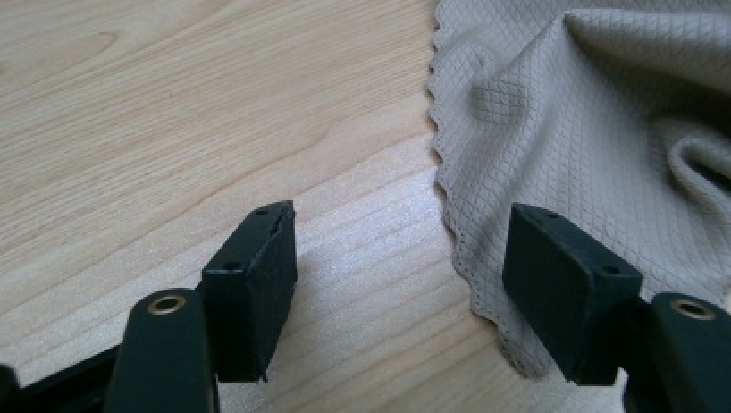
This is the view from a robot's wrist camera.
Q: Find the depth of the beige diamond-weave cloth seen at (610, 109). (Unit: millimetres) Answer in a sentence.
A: The z-distance from the camera to the beige diamond-weave cloth seen at (610, 109) is 122mm.
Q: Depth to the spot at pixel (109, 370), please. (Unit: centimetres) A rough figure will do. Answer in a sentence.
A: The spot at pixel (109, 370) lies at roughly 6cm from the camera.
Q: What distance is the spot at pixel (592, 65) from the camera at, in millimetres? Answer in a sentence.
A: Looking through the camera, the spot at pixel (592, 65) is about 126mm away.
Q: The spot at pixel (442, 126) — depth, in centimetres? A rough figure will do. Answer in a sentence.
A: The distance between the lens and the spot at pixel (442, 126) is 13cm.
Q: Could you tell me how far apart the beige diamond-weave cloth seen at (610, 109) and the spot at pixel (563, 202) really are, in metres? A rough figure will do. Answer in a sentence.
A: The direct distance between the beige diamond-weave cloth seen at (610, 109) and the spot at pixel (563, 202) works out to 0.04m.
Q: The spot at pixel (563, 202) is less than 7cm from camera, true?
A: No.
